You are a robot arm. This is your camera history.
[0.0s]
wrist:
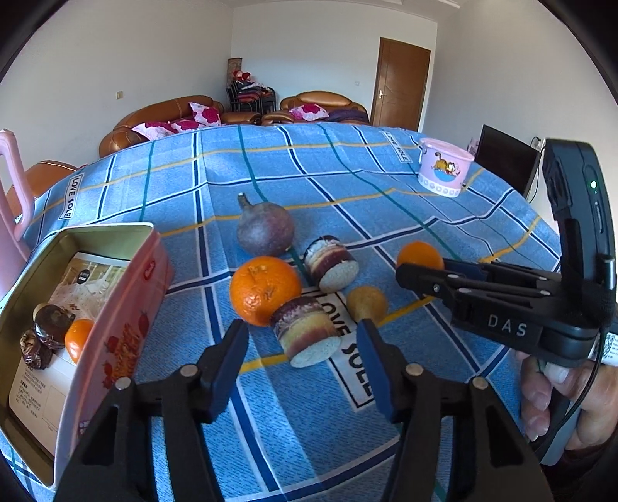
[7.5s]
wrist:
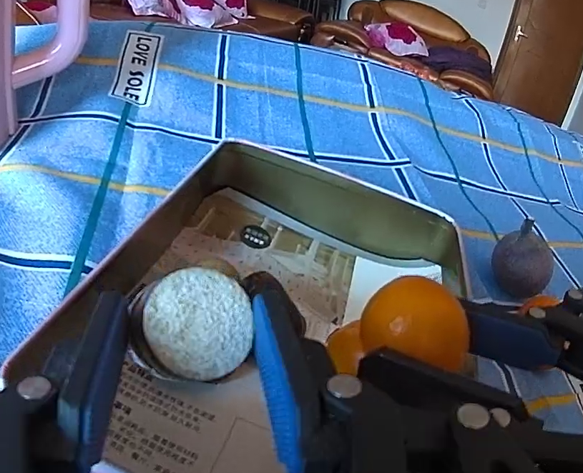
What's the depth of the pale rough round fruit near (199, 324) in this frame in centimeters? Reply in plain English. Roughly 10.9 cm from the viewpoint.
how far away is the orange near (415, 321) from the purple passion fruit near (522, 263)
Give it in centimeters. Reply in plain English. Somewhere around 18.3 cm.
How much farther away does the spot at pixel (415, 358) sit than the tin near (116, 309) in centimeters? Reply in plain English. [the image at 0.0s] Approximately 3.2 cm.
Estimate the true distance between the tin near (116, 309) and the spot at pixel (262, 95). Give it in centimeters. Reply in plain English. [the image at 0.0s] I'd say 396.8 cm.
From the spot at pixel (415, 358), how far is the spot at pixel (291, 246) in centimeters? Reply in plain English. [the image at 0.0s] The distance is about 13.8 cm.
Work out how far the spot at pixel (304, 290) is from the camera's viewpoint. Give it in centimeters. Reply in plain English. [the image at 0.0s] The spot at pixel (304, 290) sits about 17.5 cm away.
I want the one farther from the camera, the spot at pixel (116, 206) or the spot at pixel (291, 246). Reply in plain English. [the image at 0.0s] That would be the spot at pixel (116, 206).
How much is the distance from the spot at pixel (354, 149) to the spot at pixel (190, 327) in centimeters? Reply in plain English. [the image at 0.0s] The distance is about 39.1 cm.
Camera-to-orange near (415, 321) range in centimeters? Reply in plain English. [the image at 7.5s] About 13.2 cm.
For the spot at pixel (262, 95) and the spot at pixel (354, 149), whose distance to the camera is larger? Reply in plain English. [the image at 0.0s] Farther: the spot at pixel (262, 95)
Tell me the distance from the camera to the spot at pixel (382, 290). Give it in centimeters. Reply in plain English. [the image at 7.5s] Estimated at 14.2 cm.
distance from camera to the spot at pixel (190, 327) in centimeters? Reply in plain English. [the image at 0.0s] 14.3 cm from the camera.
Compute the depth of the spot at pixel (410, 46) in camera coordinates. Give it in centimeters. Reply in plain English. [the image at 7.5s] The depth is 310.6 cm.
